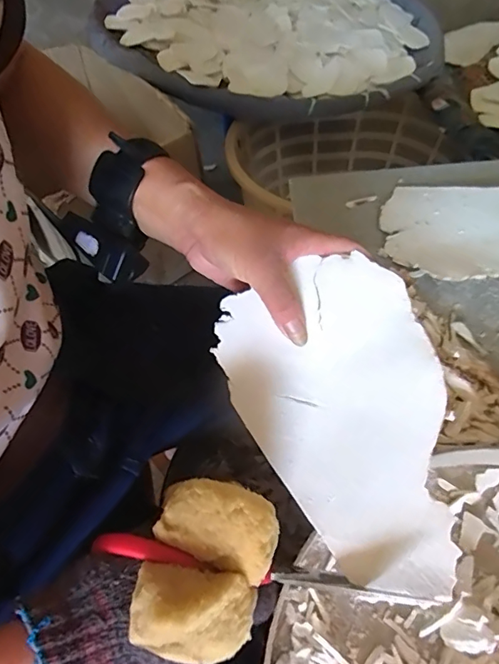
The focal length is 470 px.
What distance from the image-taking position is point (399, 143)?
1.285 metres

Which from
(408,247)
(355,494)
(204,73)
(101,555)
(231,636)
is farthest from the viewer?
(204,73)

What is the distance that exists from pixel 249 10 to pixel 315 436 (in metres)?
1.430

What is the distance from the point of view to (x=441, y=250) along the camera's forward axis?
48.2 cm

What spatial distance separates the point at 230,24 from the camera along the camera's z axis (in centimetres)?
127.1

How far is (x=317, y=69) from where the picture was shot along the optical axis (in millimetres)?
1130

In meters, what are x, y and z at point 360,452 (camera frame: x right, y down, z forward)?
(0.069, 0.075, 0.298)

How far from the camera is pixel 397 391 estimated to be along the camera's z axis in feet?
1.017

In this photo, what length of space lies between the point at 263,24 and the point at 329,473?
4.383 ft

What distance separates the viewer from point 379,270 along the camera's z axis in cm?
33.7

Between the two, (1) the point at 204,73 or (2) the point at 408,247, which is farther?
(1) the point at 204,73

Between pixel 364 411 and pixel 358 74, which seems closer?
pixel 364 411

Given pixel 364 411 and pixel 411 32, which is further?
pixel 411 32

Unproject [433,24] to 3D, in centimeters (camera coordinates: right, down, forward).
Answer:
(51.5, -86.1, 130.6)

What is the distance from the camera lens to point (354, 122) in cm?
128.5

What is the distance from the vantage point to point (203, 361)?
477mm

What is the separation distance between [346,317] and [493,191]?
1.037 ft

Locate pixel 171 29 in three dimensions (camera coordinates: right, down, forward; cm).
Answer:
(-20.1, -78.4, 120.8)

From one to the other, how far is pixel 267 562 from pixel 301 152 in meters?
1.247

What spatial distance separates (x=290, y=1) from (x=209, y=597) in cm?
159.5

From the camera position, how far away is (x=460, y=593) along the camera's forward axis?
307 mm

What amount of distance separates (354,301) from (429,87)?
1049 millimetres

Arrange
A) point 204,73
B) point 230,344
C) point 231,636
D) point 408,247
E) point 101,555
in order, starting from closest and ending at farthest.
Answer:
point 231,636 < point 101,555 < point 230,344 < point 408,247 < point 204,73
